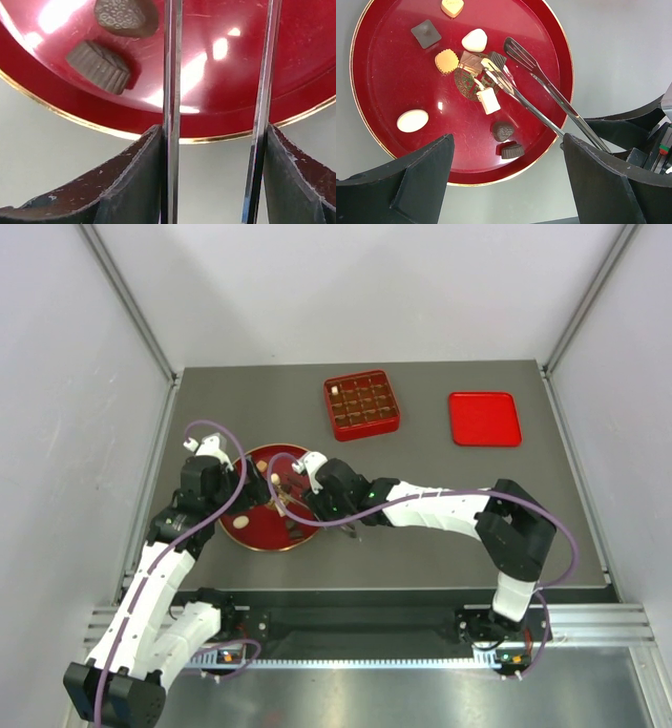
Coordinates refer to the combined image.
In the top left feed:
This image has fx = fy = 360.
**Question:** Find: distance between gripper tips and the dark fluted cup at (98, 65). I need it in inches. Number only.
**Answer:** 3

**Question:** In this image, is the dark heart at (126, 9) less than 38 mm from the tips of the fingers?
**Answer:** no

